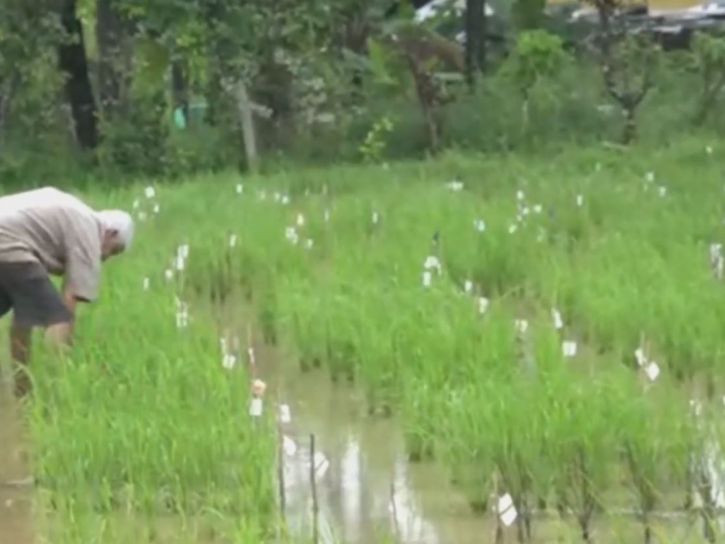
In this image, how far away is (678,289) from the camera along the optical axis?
13.1m

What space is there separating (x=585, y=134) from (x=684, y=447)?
1767 centimetres

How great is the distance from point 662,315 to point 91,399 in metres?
2.82

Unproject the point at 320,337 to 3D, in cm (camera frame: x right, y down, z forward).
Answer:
(-14, 23, 1233)

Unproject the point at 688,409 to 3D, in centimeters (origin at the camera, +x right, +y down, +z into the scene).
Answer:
(89, 38, 980)

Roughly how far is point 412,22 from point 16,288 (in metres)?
16.2

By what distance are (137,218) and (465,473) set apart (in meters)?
9.67

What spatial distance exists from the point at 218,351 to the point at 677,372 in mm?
1498

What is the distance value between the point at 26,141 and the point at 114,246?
16.0m

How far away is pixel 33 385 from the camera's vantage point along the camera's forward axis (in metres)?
10.7

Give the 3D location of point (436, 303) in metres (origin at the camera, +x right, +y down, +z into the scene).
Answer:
(0.26, 0.11, 12.40)

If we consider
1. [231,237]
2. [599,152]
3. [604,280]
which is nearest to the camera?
[604,280]

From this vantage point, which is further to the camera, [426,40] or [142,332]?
[426,40]

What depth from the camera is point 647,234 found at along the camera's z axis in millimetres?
16070

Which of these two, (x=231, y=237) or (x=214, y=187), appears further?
(x=214, y=187)

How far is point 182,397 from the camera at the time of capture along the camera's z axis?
10141 mm

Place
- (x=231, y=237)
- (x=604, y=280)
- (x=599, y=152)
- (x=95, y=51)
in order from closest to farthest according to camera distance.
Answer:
(x=604, y=280), (x=231, y=237), (x=599, y=152), (x=95, y=51)

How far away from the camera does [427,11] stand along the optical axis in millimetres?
37485

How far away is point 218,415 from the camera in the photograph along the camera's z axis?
31.4 ft

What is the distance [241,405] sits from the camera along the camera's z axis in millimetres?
9926

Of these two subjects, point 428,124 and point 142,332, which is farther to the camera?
point 428,124

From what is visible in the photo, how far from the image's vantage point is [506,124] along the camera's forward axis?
2690 cm

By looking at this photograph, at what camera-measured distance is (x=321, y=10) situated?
27.1m
